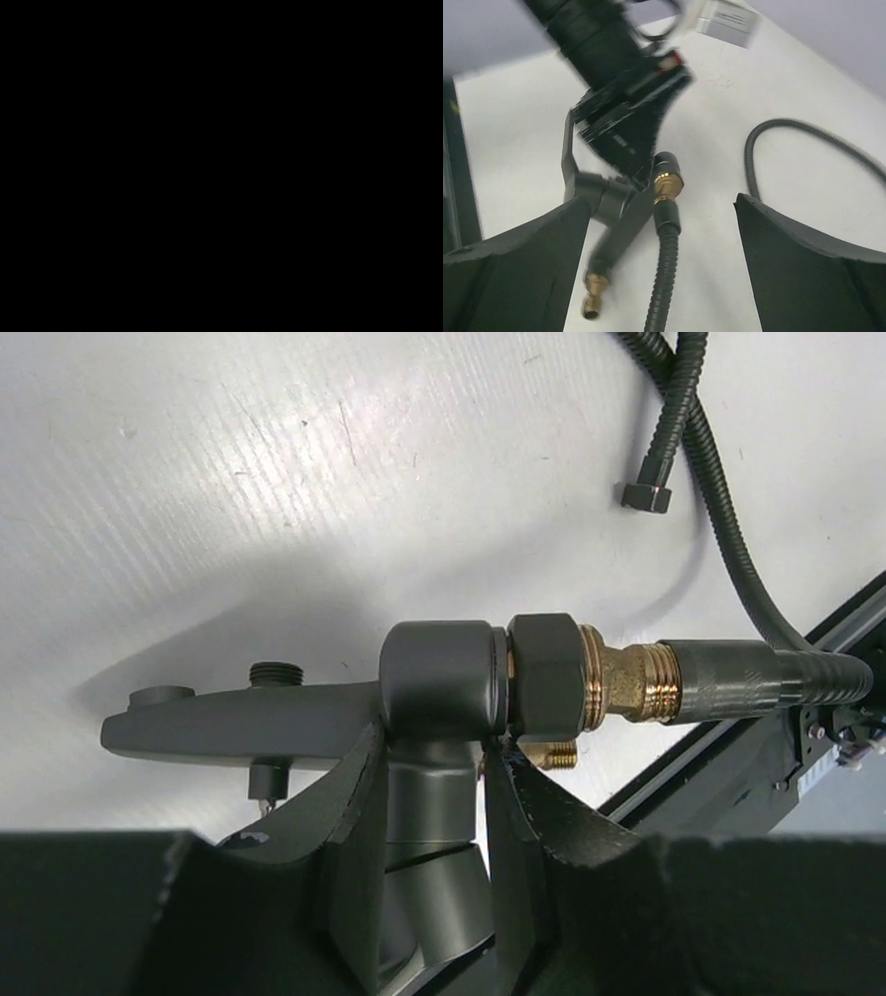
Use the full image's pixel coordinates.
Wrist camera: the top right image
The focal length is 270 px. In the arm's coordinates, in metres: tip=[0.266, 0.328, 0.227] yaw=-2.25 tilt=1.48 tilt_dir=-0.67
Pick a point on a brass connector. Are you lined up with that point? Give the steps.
Brass connector: at (668, 183)
Going straight down, the gripper lands at: (664, 240)
Offset right in the image ≈ 0.002 m
Offset up in the image ≈ 0.056 m
Image right, in the arm's axes = (cos(yaw), sin(yaw)) = (cos(-2.25), sin(-2.25)) = (-0.628, -0.778)
Image up, in the arm's axes = (-sin(yaw), cos(yaw)) = (0.778, -0.628)
Move = offset right · image right + offset up · image up = 0.002 · (-0.628, -0.778) + 0.056 · (0.778, -0.628) = (0.042, -0.037) m
Goal = tip + move = (0.266, 0.328) + (0.042, -0.037) = (0.308, 0.291) m
Length of the move = √(0.042² + (-0.037)²) = 0.056 m
Lined up (within 0.02 m)? 0.056 ≥ 0.02, so no
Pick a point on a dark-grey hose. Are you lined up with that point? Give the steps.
Dark-grey hose: at (668, 277)
Going straight down, the gripper lands at: (664, 240)
Offset right in the image ≈ 0.002 m
Offset up in the image ≈ -0.027 m
Image right, in the arm's axes = (cos(yaw), sin(yaw)) = (cos(-2.25), sin(-2.25)) = (-0.628, -0.778)
Image up, in the arm's axes = (-sin(yaw), cos(yaw)) = (0.778, -0.628)
Move = offset right · image right + offset up · image up = 0.002 · (-0.628, -0.778) + (-0.027) · (0.778, -0.628) = (-0.022, 0.015) m
Goal = tip + move = (0.266, 0.328) + (-0.022, 0.015) = (0.244, 0.343) m
Length of the move = √((-0.022)² + 0.015²) = 0.027 m
Lined up (within 0.02 m)? 0.027 ≥ 0.02, so no
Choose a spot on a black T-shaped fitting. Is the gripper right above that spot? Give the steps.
Black T-shaped fitting: at (610, 200)
Going straight down, the gripper lands at: (664, 240)
Offset right in the image ≈ -0.058 m
Offset up in the image ≈ 0.060 m
Image right, in the arm's axes = (cos(yaw), sin(yaw)) = (cos(-2.25), sin(-2.25)) = (-0.628, -0.778)
Image up, in the arm's axes = (-sin(yaw), cos(yaw)) = (0.778, -0.628)
Move = offset right · image right + offset up · image up = -0.058 · (-0.628, -0.778) + 0.060 · (0.778, -0.628) = (0.083, 0.007) m
Goal = tip + move = (0.266, 0.328) + (0.083, 0.007) = (0.349, 0.335) m
Length of the move = √(0.083² + 0.007²) = 0.083 m
Lined up (within 0.02 m)? 0.083 ≥ 0.02, so no
